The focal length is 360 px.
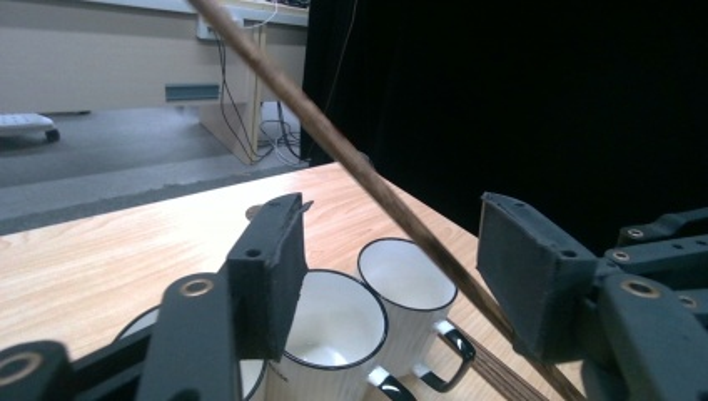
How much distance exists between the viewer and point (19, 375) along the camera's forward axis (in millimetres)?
50

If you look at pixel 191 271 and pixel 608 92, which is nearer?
pixel 191 271

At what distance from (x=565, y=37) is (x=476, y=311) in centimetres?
93.7

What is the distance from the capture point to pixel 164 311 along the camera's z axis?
2.48 inches

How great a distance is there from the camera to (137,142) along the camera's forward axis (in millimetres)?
1739

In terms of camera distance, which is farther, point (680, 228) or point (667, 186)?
point (667, 186)

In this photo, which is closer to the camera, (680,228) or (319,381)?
(680,228)

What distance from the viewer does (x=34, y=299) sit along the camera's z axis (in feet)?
1.037

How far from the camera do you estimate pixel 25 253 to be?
1.168 ft

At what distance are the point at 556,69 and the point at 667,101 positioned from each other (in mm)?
278

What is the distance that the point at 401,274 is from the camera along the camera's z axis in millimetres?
342

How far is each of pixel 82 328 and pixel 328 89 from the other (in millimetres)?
1299

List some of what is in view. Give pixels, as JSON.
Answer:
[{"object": "stick", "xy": [334, 139]}]

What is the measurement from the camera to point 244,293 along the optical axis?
0.073 metres

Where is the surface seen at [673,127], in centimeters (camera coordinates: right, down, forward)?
(76.6, -17.4, 86.4)

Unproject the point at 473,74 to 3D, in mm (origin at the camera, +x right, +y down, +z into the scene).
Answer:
(406, -432, 1241)

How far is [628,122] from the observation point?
0.928 m

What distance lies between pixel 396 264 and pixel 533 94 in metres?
0.985
